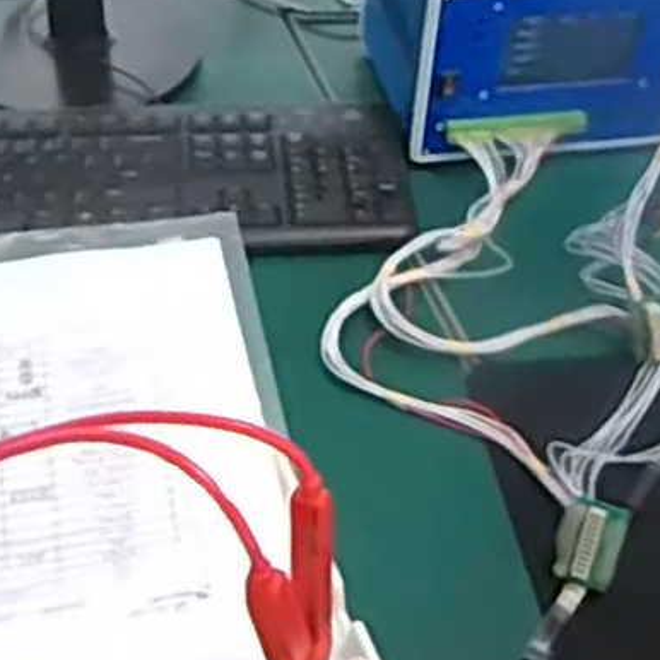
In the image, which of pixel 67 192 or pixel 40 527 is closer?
pixel 40 527

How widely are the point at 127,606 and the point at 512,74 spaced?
52.2cm

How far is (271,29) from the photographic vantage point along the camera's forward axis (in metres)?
1.098

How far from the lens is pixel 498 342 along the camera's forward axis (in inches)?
27.95

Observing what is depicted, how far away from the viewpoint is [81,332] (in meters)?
0.469

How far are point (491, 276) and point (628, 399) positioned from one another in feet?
0.415

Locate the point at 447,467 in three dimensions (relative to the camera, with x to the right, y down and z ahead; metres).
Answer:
(0.063, 0.074, 0.644)

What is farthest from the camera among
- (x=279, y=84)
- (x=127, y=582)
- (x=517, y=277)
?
(x=279, y=84)

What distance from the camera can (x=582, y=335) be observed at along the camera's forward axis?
71.2cm

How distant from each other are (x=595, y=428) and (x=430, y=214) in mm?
189

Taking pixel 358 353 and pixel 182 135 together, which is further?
pixel 182 135

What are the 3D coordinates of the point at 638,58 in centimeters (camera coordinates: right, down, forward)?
(21.0, -18.4, 80.6)

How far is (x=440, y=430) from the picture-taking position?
0.658 m

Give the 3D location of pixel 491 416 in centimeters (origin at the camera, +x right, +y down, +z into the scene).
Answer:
(8.9, 4.7, 65.6)

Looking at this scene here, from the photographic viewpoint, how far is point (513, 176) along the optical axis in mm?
805

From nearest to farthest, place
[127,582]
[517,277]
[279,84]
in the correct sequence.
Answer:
[127,582], [517,277], [279,84]

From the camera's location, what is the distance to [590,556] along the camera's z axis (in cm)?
57.1

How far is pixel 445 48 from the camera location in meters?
0.766

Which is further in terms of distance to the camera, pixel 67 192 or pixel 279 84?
pixel 279 84

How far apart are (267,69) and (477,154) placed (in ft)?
1.085

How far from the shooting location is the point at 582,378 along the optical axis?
0.692m

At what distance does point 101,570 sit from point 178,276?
0.142 m

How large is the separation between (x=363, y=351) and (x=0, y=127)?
1.029ft
